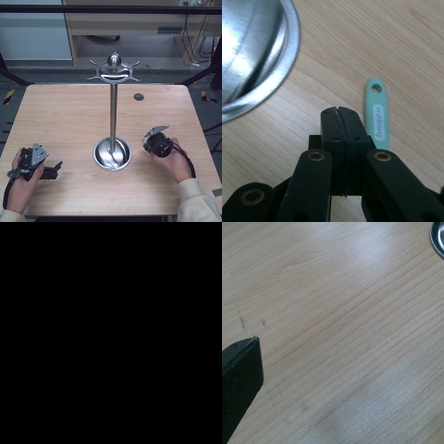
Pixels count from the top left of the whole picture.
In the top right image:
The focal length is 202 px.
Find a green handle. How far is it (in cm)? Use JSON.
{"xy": [376, 113], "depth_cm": 13.3}
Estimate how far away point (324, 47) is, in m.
0.15
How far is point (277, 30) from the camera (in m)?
0.15
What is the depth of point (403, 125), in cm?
13.8
